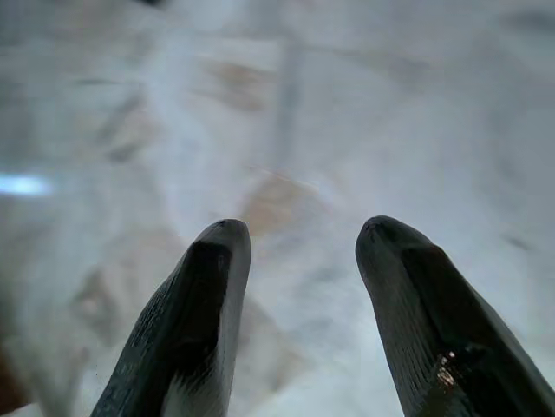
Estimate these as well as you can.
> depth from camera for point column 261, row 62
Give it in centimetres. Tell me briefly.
100.2 cm from the camera.
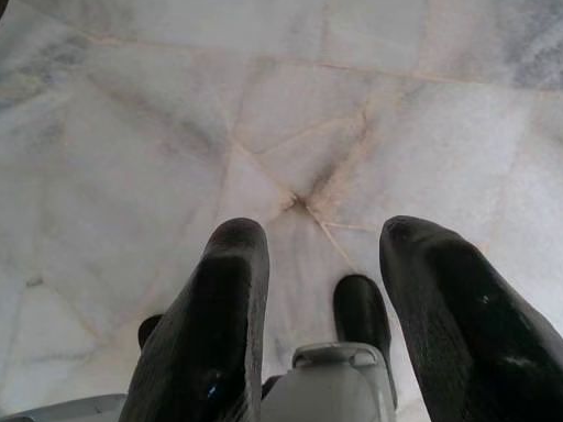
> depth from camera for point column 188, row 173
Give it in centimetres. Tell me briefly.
70.7 cm from the camera.
